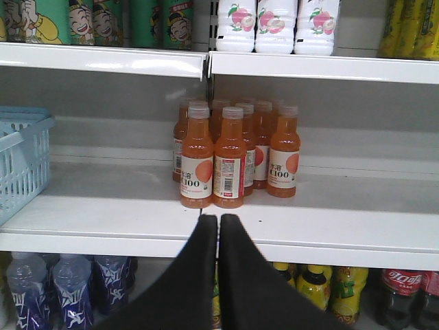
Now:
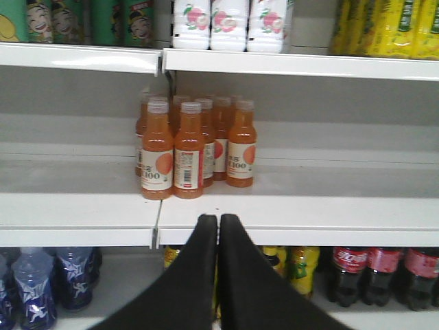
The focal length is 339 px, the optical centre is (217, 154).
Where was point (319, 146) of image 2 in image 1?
[367, 154]
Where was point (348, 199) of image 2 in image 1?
[403, 215]
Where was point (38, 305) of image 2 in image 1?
[76, 311]
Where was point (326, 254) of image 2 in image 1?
[376, 274]
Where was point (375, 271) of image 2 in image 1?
[430, 295]
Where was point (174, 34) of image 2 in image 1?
[217, 36]
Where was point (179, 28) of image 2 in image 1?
[223, 30]
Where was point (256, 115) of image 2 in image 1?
[300, 121]
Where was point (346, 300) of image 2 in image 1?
[397, 324]
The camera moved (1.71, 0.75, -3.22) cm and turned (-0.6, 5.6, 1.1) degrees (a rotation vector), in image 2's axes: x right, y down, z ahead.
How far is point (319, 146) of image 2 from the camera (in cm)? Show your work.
Match in image 1: (367, 154)
Lens distortion: small
With the camera's turn undone = (367, 154) rotated by (0.6, -5.6, -1.1) degrees = (329, 148)
Parallax in x = 329 − 319 = 10 px
Pixels from centre = 329 − 217 = 112 px
Depth = (focal length × move right − pixels from centre × move ahead) / parallax = (339 × 1.71 − 112 × (-3.22)) / 10 = (579.69 − (-360.64)) / 10 = 940.33 / 10 = 94.0 cm
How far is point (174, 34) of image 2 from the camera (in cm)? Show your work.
Match in image 1: (217, 36)
Lens distortion: small
With the camera's turn undone = (217, 36) rotated by (0.6, -5.6, -1.1) degrees = (181, 32)
Parallax in x = 181 − 174 = 7 px, too small to triangulate
Depth ≈ 58.1 cm
